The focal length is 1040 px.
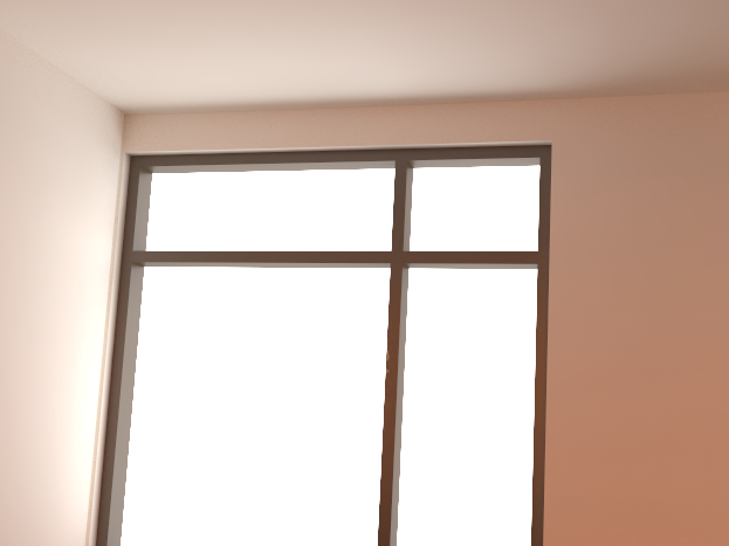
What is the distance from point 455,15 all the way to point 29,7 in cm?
176

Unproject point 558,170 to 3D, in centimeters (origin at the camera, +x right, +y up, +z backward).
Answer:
(94, 50, -503)

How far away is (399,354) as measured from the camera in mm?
5184

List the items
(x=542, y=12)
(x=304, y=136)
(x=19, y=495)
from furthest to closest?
(x=304, y=136)
(x=19, y=495)
(x=542, y=12)

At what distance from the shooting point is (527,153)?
203 inches

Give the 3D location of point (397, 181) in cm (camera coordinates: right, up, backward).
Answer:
(17, 47, -532)

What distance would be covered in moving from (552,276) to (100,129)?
8.03 ft

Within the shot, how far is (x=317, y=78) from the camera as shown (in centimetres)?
498

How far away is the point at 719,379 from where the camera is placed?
15.3 ft

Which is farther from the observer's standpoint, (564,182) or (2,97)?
(564,182)

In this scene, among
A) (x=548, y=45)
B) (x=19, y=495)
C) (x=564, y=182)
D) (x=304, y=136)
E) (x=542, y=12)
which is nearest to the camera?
(x=542, y=12)

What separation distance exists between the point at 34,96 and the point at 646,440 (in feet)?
10.6

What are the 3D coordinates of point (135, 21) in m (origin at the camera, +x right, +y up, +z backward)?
(-0.97, 1.07, -4.39)

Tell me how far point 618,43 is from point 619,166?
757 mm

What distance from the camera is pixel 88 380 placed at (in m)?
5.32

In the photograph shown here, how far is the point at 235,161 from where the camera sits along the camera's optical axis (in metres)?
5.57

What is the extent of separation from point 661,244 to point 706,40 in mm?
996

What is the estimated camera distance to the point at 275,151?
18.1 ft

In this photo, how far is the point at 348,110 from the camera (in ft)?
17.6

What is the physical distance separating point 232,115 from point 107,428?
5.90ft

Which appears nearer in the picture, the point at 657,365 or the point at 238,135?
the point at 657,365

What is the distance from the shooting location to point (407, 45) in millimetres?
4498

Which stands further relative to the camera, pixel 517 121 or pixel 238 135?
pixel 238 135
